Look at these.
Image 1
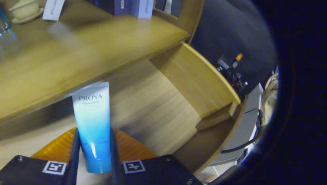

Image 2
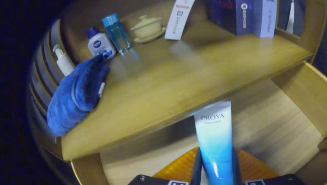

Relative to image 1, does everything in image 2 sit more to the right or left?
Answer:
Right
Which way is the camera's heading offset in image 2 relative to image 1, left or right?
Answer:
Left
